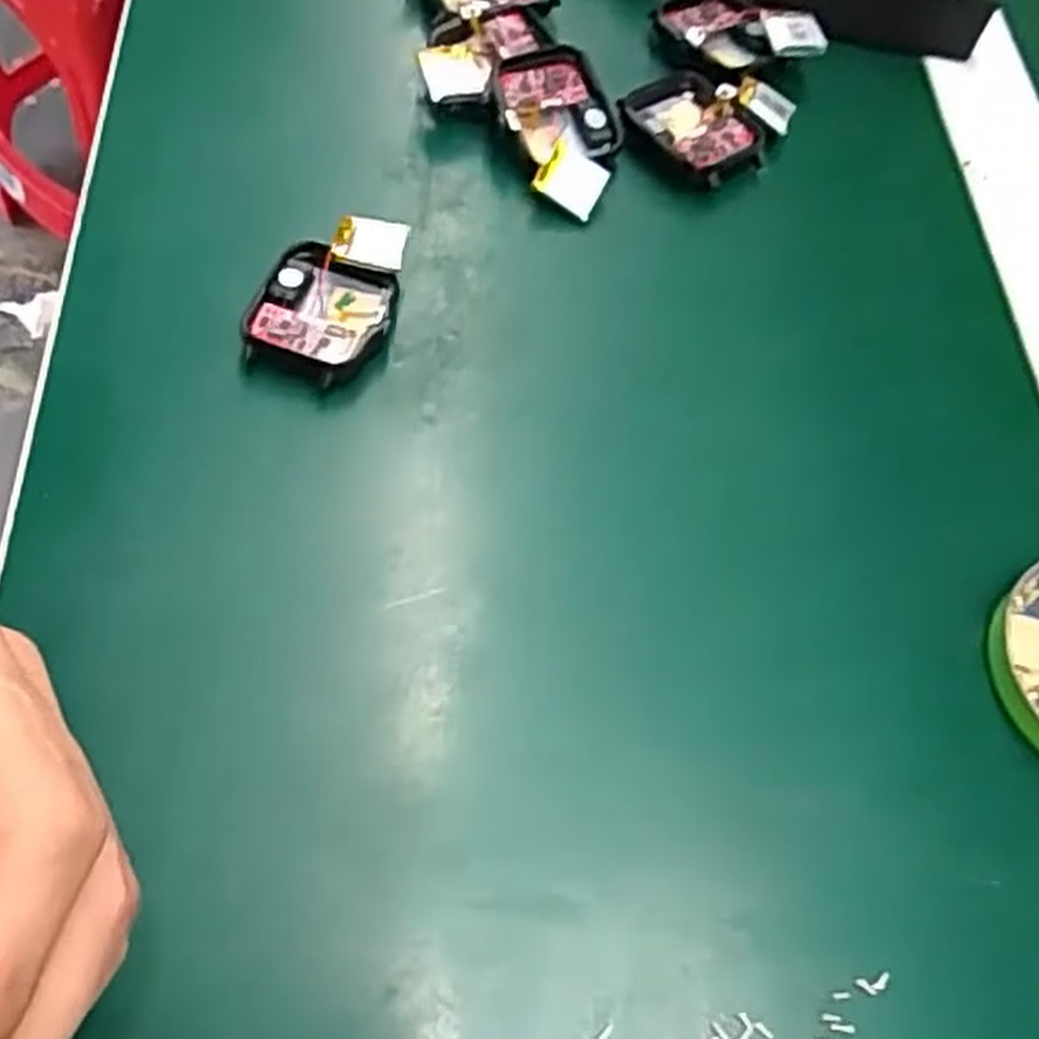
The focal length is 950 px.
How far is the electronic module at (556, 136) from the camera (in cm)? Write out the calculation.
Endpoints: (507, 58), (590, 220)
True size ≈ 6.0 cm
Size in the image = √((590 - 507)² + (220 - 58)²) = 182 px
Depth = focal length · true size / size in the image = 950 · 6.0 / 182 = 31.3 cm
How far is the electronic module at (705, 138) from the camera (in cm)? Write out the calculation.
Endpoints: (618, 108), (786, 132)
True size ≈ 5.8 cm
Size in the image = √((786 - 618)² + (132 - 108)²) = 170 px
Depth = focal length · true size / size in the image = 950 · 5.8 / 170 = 32.4 cm
